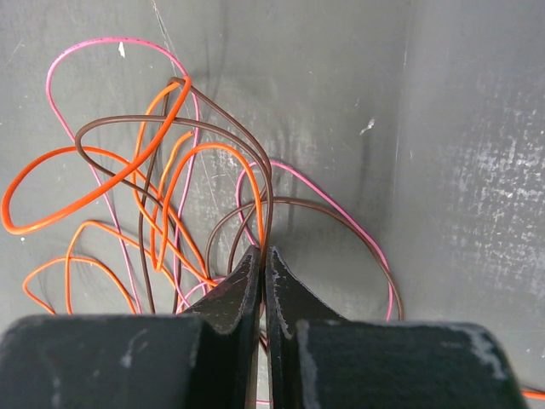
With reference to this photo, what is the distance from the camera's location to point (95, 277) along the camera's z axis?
208 mm

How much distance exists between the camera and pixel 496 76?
10.0 centimetres

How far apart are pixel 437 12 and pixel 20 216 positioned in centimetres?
25.5

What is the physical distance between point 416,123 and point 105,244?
175 millimetres

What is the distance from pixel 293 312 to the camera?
0.078 meters

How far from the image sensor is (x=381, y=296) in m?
0.138

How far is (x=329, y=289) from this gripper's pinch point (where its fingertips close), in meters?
0.033

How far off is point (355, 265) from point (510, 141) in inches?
2.74

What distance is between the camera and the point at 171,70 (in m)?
0.141

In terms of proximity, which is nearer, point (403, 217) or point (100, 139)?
point (403, 217)

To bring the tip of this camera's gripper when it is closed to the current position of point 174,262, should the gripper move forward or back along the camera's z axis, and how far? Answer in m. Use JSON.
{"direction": "forward", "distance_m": 0.027}

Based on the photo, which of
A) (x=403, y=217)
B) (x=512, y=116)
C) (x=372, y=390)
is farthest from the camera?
(x=403, y=217)

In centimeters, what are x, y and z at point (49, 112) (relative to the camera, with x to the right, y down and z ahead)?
(-12.0, -5.1, 17.7)

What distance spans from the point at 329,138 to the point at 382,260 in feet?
0.172

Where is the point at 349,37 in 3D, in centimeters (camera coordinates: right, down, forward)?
(2.6, -5.7, 11.2)

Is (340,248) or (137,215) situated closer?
(340,248)

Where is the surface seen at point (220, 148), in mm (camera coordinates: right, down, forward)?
(-21, -24, 140)

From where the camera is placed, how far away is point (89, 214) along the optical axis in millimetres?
191

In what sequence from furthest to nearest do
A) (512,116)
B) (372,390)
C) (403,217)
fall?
(403,217), (512,116), (372,390)

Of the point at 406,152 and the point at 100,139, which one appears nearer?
the point at 406,152

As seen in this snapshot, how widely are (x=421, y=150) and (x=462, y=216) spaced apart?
2.8 centimetres

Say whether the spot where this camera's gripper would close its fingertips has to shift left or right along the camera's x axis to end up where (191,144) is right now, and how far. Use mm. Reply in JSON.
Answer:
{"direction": "left", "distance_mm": 33}

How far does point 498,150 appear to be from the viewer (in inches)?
4.17

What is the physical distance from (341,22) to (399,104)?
34 millimetres

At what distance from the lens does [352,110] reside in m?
0.119

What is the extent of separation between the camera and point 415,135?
0.114 metres

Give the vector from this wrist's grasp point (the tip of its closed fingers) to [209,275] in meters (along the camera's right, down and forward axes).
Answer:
(-0.028, 0.014, 0.019)
